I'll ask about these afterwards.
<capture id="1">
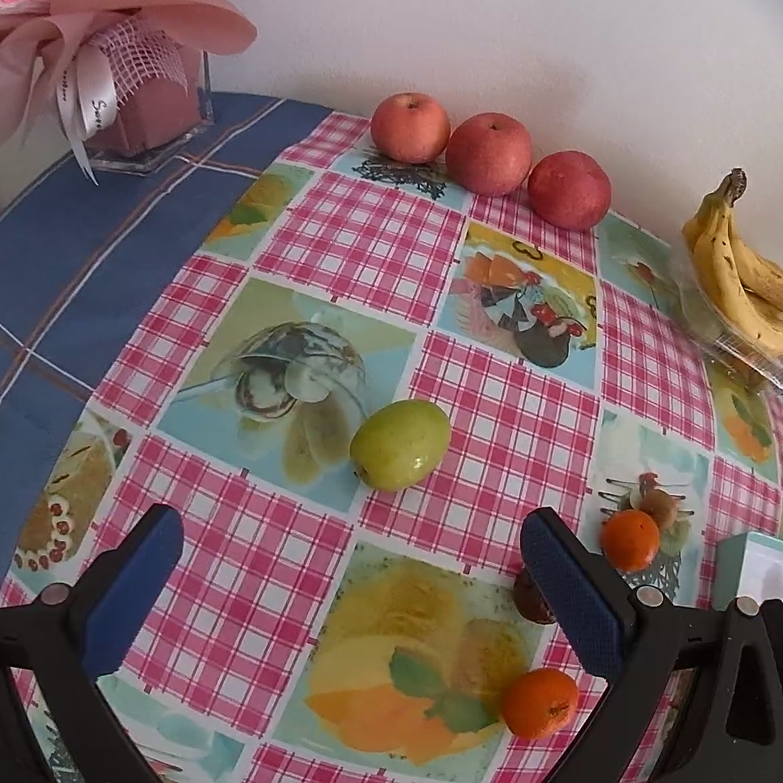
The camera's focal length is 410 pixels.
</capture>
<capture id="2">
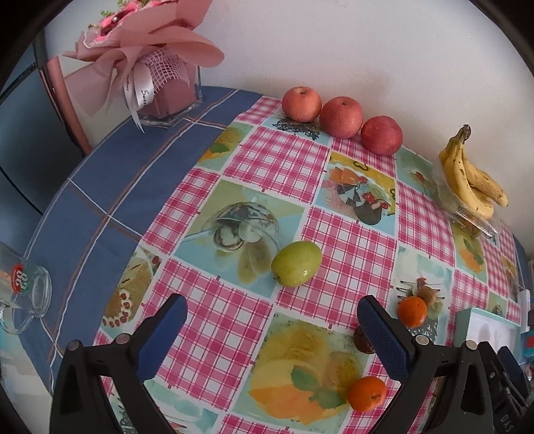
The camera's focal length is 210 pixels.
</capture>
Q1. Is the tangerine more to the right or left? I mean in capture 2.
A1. right

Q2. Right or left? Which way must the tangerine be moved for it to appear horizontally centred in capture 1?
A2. left

